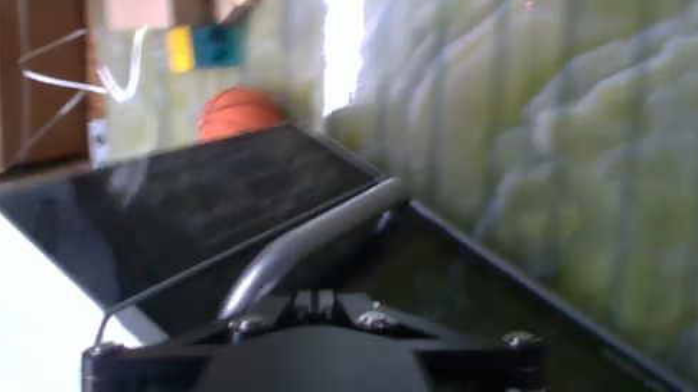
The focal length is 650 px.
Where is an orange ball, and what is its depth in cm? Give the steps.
Location: (241, 111)
Opposite edges: (200, 119), (273, 102)
Apparent size = sqrt((273 - 200)^2 + (119 - 102)^2) = 75 px
Actual size: about 5.4 cm
Depth = focal length * actual size / apparent size = 650 * 5.4 / 75 = 46.8 cm
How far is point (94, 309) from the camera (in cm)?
23.0
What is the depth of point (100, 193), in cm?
29.3
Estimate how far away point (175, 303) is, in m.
0.245
